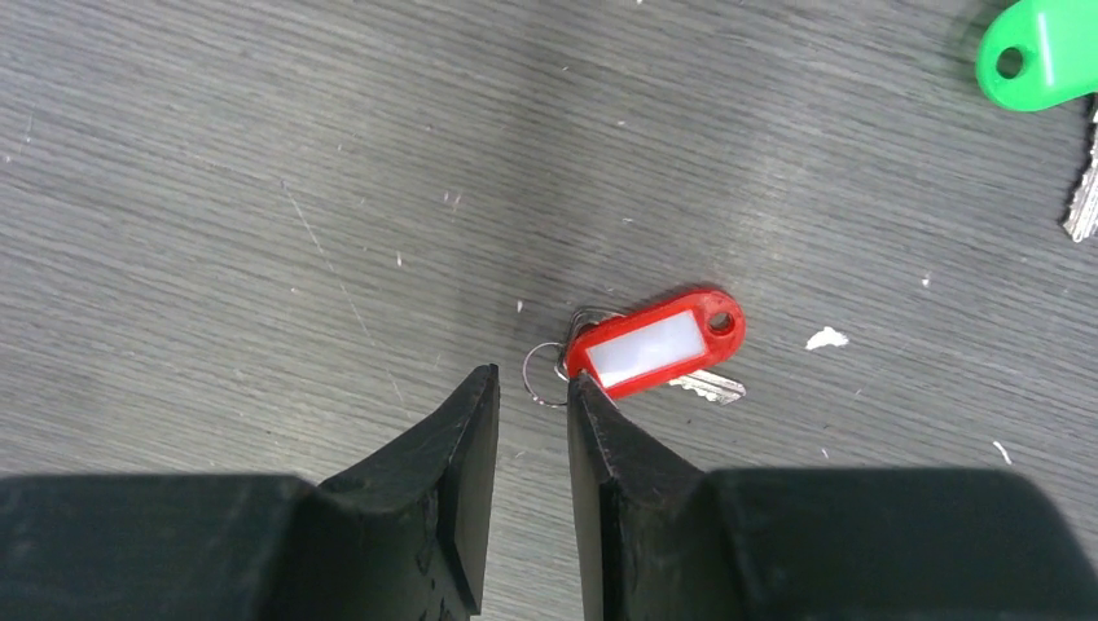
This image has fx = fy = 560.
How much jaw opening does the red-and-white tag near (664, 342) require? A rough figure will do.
~2 cm.

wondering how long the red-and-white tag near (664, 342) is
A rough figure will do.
~5 cm.

